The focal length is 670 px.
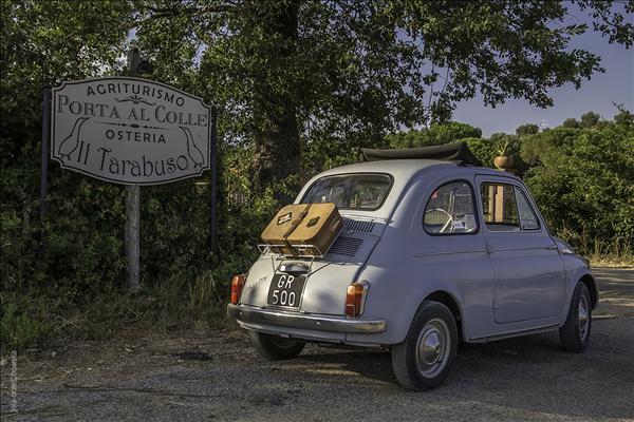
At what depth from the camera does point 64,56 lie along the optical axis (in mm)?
8000

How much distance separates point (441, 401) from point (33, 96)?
5211mm

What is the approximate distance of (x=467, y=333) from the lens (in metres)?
5.34

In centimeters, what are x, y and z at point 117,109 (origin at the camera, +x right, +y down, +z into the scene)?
(-224, -115, 752)

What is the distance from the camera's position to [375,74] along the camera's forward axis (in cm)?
1123

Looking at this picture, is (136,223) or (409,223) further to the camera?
(136,223)

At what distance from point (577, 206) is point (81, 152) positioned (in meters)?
13.0

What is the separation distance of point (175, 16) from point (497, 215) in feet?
23.0

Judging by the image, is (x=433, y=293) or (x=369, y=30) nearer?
(x=433, y=293)

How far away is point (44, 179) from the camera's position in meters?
6.89

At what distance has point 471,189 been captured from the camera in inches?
231

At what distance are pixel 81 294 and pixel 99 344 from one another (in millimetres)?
997

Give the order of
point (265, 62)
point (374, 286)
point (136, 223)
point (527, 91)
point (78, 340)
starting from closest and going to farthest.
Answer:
point (374, 286) → point (78, 340) → point (136, 223) → point (265, 62) → point (527, 91)

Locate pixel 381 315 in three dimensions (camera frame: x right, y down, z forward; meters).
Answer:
(0.46, 0.74, 4.71)

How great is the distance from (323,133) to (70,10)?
5386 millimetres

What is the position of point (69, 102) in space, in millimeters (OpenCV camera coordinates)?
(-2652, -1159, 7168)

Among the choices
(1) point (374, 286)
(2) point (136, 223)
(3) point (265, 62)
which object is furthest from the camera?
(3) point (265, 62)

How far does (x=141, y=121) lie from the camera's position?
7695 millimetres

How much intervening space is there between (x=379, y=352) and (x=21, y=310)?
3.36m

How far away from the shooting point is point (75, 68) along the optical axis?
26.4 feet

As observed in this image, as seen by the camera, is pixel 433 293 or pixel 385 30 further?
pixel 385 30

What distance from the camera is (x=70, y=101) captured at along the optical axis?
23.5 ft

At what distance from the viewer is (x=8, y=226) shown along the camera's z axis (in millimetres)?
6438
